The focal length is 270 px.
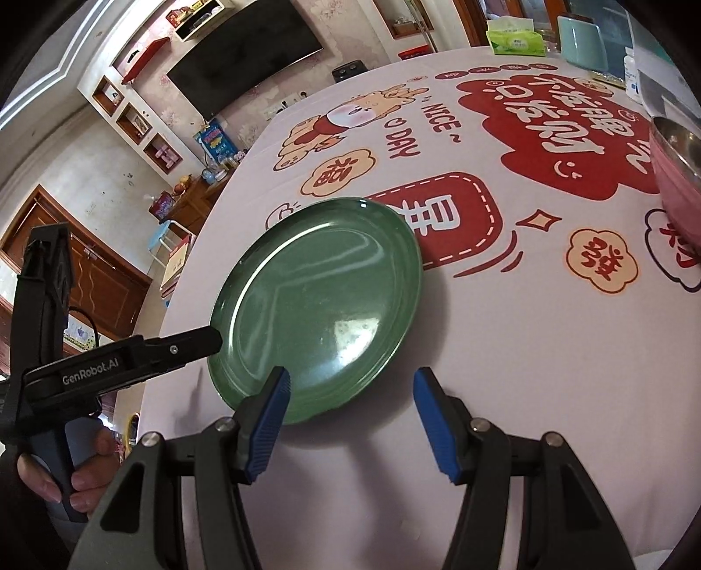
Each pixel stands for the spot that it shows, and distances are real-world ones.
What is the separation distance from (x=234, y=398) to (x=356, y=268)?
121 mm

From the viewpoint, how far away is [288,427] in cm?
15.2

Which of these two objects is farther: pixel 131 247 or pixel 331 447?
pixel 131 247

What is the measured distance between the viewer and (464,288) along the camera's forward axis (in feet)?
0.483

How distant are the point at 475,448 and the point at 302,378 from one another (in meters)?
0.115

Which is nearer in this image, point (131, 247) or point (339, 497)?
point (339, 497)

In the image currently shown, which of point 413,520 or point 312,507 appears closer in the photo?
point 413,520

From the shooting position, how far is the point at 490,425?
73 millimetres

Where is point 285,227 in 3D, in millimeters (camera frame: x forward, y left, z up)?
(227, 59, 66)

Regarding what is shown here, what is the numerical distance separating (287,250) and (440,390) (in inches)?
6.83

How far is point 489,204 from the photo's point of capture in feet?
0.547

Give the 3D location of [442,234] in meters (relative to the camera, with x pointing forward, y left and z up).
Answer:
(0.172, -0.062, 0.046)

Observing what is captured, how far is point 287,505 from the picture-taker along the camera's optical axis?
0.410 feet

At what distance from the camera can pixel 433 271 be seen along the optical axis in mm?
162

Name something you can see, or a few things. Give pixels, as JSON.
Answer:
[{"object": "pink bowl", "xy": [675, 193]}]

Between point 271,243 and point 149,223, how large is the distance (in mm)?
3573

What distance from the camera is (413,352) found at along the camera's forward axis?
5.63 inches

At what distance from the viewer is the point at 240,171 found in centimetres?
45.7
